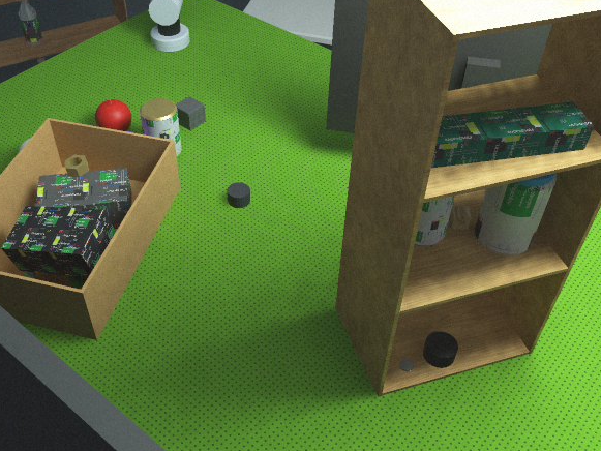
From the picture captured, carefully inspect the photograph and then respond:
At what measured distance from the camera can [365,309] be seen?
102.1cm

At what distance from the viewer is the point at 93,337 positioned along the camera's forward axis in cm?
110.4

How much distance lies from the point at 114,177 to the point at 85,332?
1.044 ft

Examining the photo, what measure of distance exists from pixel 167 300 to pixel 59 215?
0.752 feet

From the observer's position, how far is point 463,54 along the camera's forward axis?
3.988ft

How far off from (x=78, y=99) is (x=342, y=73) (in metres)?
0.651

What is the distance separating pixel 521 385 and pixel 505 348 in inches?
2.59

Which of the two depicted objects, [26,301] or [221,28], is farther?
[221,28]

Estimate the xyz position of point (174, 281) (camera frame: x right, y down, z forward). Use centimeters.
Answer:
(-22.0, 9.8, 119.9)

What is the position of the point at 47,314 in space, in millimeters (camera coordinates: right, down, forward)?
(-404, 143, 1091)

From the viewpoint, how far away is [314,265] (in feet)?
4.059

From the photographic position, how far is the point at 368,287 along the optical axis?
0.986 meters

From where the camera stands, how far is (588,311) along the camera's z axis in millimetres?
1183

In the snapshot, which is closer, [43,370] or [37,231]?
[43,370]

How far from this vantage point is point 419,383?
106.7 cm

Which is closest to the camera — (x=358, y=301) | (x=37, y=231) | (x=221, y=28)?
(x=358, y=301)

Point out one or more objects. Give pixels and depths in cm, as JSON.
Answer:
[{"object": "block", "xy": [459, 217], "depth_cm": 100.3}, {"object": "cap", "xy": [440, 349], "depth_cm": 107.8}, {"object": "can", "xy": [161, 120], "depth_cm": 135.1}]

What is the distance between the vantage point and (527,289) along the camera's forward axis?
1.083 metres
